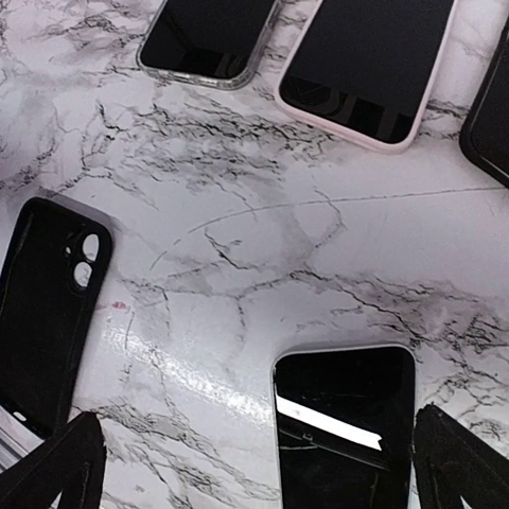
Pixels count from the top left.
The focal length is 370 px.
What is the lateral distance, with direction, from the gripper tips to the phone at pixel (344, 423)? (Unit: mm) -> The arm's lateral step to align the jaws with the phone at pixel (344, 423) is 43 mm right.
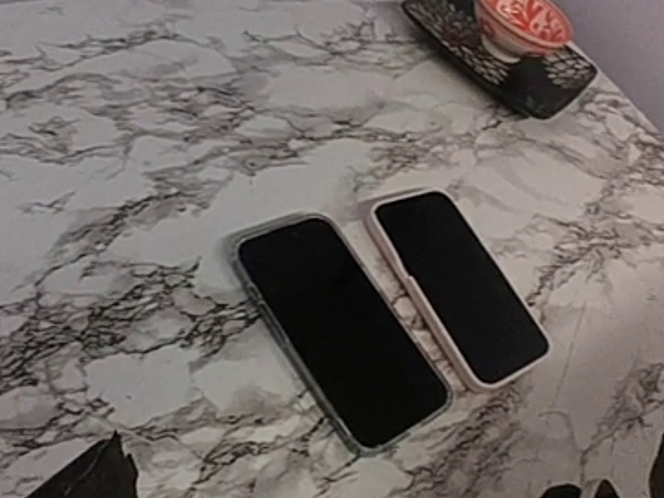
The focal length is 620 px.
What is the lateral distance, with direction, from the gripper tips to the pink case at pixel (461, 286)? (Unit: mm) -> The arm's lateral step to align the jaws with the pink case is 49 mm right.
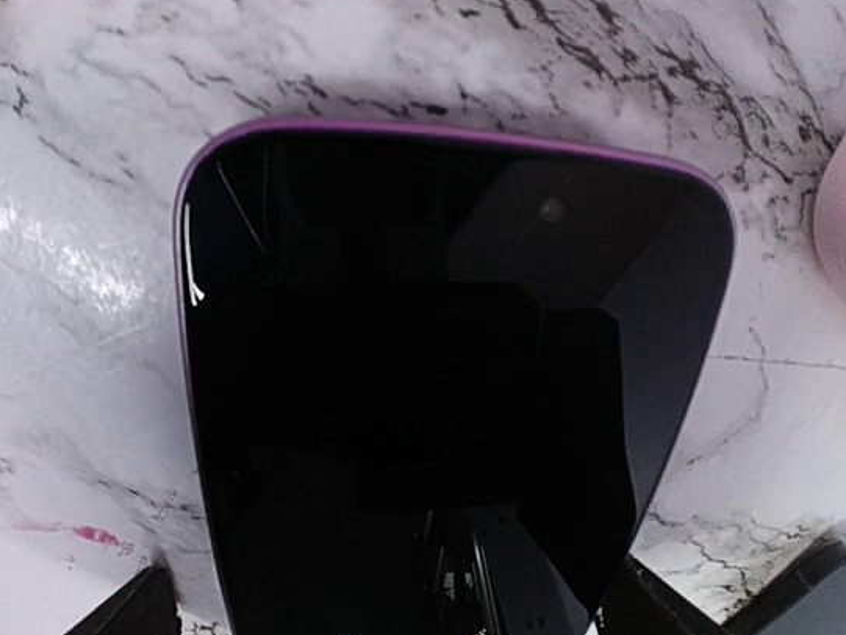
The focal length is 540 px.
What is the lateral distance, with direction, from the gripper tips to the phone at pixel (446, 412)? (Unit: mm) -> The arm's lateral step to align the jaws with the phone at pixel (446, 412) is 8 mm right.
